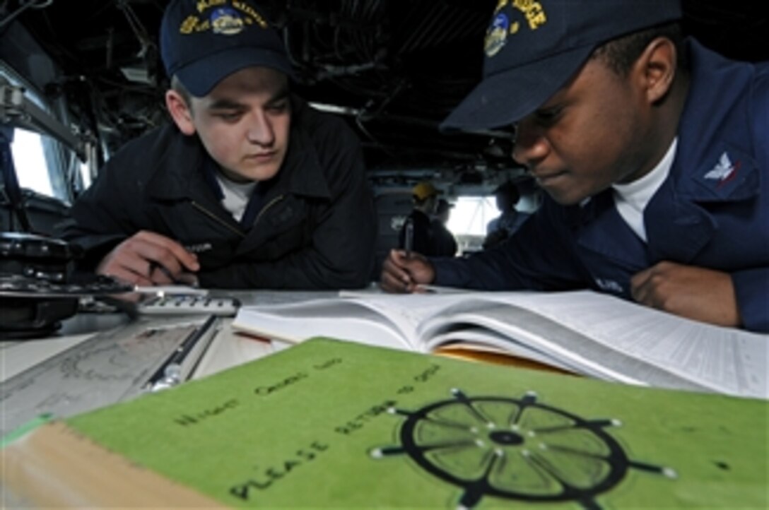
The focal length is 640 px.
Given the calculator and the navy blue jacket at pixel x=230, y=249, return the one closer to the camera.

calculator

